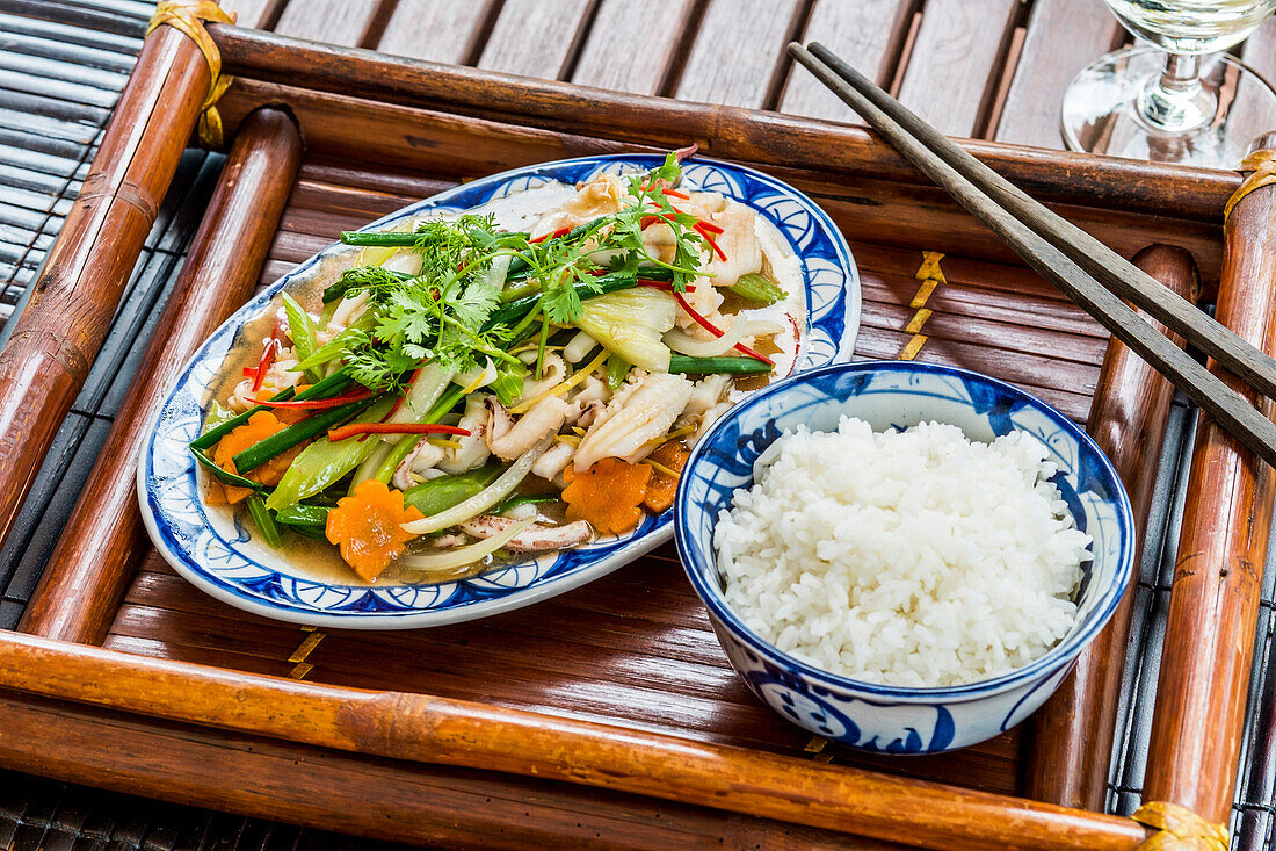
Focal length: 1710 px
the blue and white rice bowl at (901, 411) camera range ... 19.1 in.
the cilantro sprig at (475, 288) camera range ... 20.4 in.
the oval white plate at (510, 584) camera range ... 19.0 in.
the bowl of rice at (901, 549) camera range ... 17.2 in.
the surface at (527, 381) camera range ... 20.5 in.
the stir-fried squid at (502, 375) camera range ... 20.2 in.
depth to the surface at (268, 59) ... 23.8 in.
